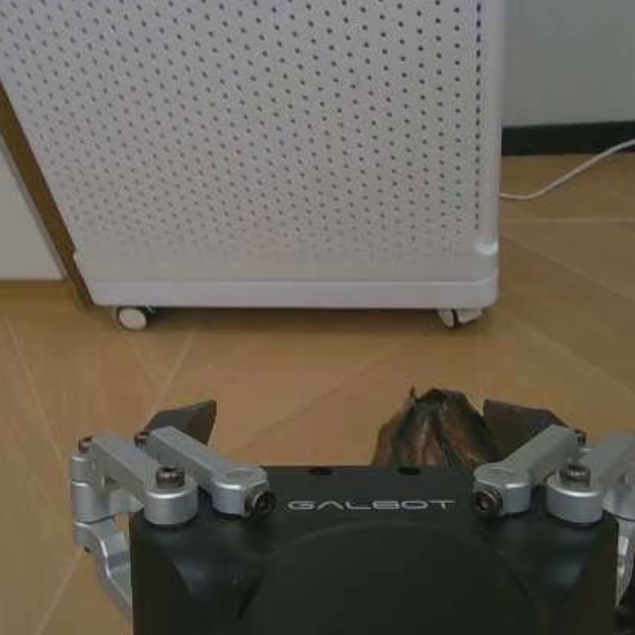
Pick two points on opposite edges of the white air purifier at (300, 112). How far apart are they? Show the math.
Actual span ≈ 54.0 cm
Edges: (17, 112), (498, 112)
Span in pixels = 498 - 17 = 481 px
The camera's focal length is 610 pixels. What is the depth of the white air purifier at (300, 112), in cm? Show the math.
Distance = focal length * actual span / span in pixels = 610 * 54.0 / 481 = 68.5 cm
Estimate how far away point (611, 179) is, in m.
1.048
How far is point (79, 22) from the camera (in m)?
0.620
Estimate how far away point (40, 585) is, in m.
0.602
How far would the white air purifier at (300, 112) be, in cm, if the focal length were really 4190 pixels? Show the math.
Distance = focal length * actual span / span in pixels = 4190 * 54.0 / 481 = 470.4 cm
